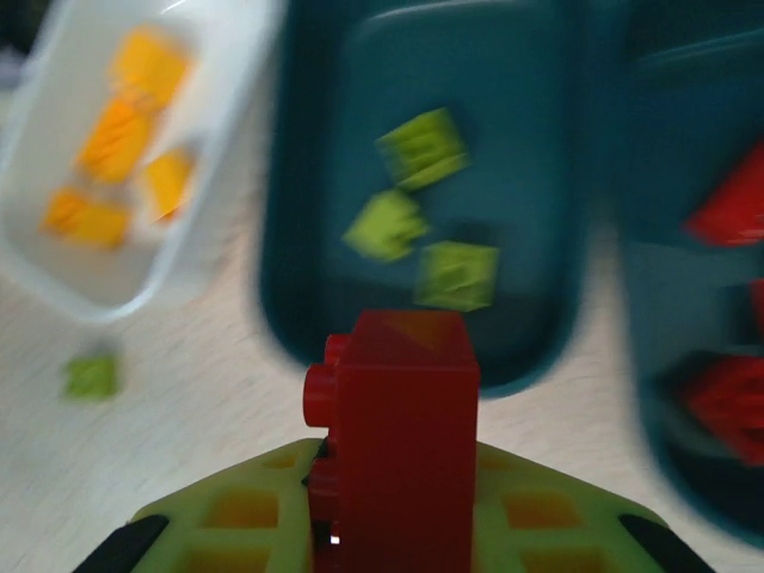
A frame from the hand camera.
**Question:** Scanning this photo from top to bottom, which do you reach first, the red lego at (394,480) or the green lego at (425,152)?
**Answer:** the green lego

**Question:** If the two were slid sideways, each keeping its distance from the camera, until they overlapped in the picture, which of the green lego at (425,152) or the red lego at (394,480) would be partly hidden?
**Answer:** the green lego

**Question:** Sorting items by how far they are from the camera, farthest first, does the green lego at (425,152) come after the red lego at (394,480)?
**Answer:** no

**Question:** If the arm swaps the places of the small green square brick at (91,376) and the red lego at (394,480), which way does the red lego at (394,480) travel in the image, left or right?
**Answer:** left

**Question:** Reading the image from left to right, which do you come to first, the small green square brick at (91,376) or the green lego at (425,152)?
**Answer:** the small green square brick

